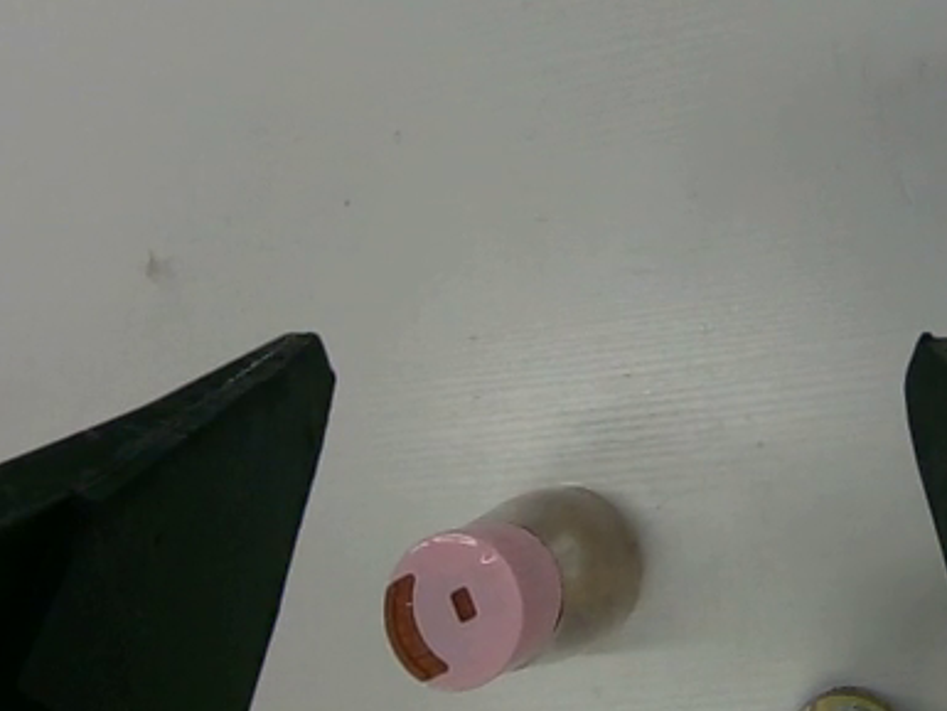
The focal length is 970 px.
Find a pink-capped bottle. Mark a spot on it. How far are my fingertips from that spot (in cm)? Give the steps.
Where the fingertips would meet: at (611, 355), depth: about 14.9 cm
Pink-capped bottle: at (507, 591), depth: about 29.0 cm
Forward = object depth - fingertip depth = 29.0 - 14.9 = 14.1 cm
Right of the fingertips: about -3.1 cm
Down from the fingertips: about 9.1 cm
Straight-line distance = sqrt(forward^2 + right^2 + down^2) = sqrt(14.1^2 + (-3.1)^2 + 9.1^2) = 17.1 cm
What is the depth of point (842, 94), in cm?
40.0
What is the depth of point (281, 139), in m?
0.47
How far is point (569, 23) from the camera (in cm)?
44.2
